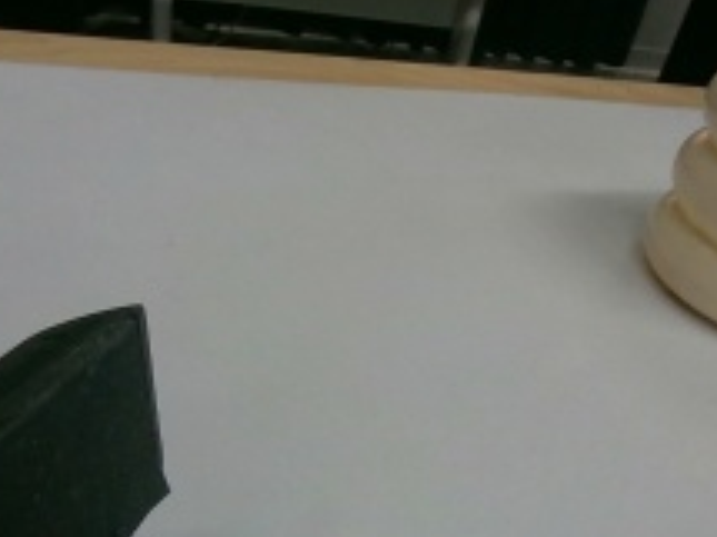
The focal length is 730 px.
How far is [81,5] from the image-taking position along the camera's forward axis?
168.0cm

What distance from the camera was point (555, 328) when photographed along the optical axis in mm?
280

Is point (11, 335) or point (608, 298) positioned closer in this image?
point (11, 335)

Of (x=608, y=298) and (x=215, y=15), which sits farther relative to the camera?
(x=215, y=15)

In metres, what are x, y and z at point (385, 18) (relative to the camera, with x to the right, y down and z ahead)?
(0.074, -0.643, 1.906)

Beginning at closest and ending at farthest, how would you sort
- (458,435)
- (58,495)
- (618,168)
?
(58,495) → (458,435) → (618,168)

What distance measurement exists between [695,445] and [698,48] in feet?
4.657

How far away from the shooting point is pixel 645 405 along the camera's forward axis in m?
0.250

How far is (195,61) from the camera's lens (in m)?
0.478

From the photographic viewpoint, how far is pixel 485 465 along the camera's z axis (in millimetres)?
216

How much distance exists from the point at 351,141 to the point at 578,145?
0.495 feet

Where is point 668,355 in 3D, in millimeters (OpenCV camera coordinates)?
(124, 35, 277)

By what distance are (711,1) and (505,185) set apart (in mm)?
1283

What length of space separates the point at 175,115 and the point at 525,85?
31.1 cm

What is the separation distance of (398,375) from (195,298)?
7.5 cm

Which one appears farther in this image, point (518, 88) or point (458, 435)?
point (518, 88)

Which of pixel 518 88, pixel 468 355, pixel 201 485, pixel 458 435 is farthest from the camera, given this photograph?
pixel 518 88

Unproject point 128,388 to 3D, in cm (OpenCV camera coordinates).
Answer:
(-2.5, 1.3, 8.3)

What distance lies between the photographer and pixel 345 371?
0.788 feet

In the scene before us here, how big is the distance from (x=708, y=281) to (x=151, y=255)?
22.2 cm

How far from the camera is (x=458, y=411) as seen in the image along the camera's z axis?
23.3 centimetres

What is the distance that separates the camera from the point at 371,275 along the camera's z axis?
11.33 inches

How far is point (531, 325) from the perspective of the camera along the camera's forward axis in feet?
0.913
